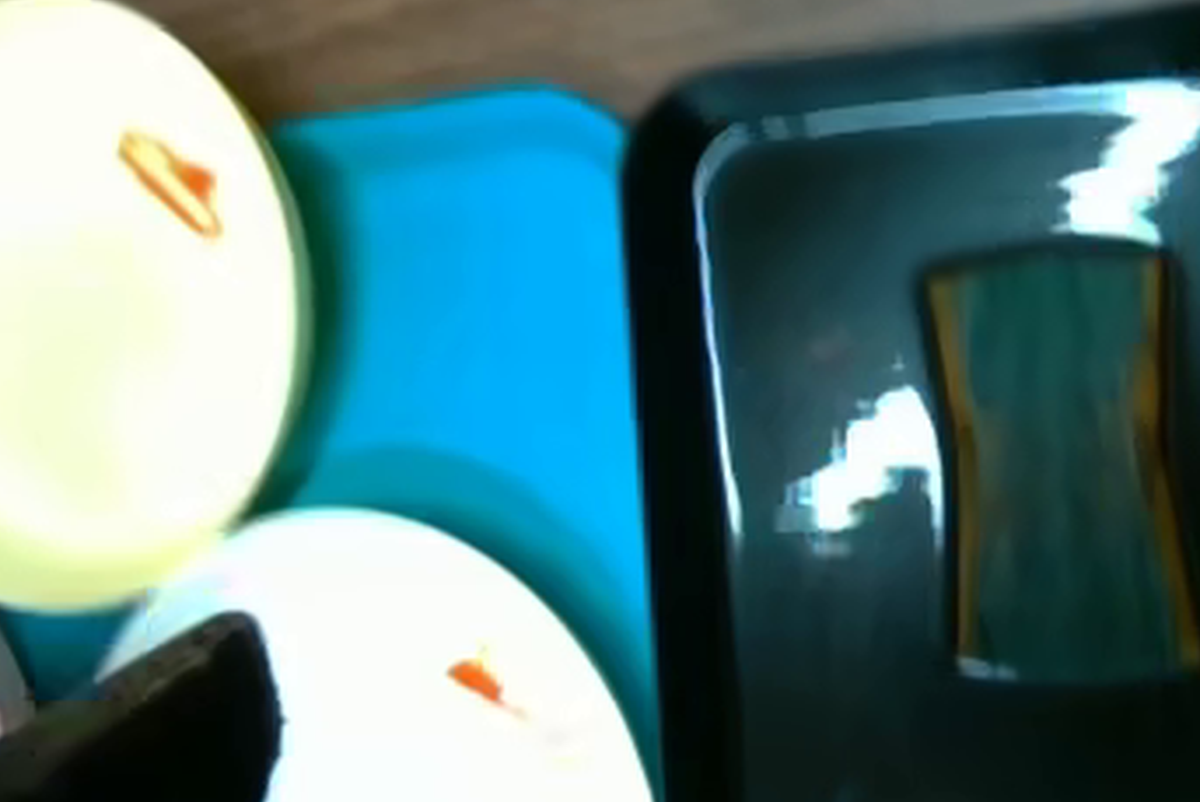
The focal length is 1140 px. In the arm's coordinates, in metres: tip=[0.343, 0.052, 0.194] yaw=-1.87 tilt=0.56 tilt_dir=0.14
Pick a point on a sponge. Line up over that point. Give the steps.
Sponge: pixel (1065, 467)
Where the gripper would land: (959, 457)
Offset right in the picture ≈ 0.026 m
Offset up in the picture ≈ -0.002 m
Picture right, in the arm's axes = (cos(yaw), sin(yaw)) = (cos(-1.87), sin(-1.87)) = (-0.295, -0.956)
Picture up, in the arm's axes = (-sin(yaw), cos(yaw)) = (0.956, -0.295)
Move = offset right × picture right + offset up × picture up = 0.026 × (-0.295, -0.956) + (-0.002) × (0.956, -0.295) = (-0.010, -0.024) m
Target = tip + move = (0.343, 0.052) + (-0.010, -0.024) = (0.333, 0.028) m
Length of the move = √((-0.010)² + (-0.024)²) = 0.026 m
Lined up before moving (within 0.02 m)? 0.026 ≥ 0.02, so no
